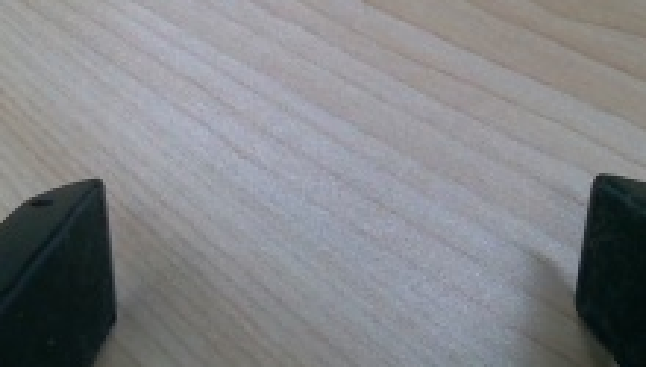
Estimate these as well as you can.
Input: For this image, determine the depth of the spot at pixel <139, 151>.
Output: Approximately 11.7 cm.
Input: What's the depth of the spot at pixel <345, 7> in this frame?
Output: Looks like 13.6 cm.
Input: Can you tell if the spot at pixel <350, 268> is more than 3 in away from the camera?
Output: Yes.
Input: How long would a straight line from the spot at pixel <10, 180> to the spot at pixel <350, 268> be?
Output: That's roughly 6.3 cm.
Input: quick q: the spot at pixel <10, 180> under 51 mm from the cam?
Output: No.
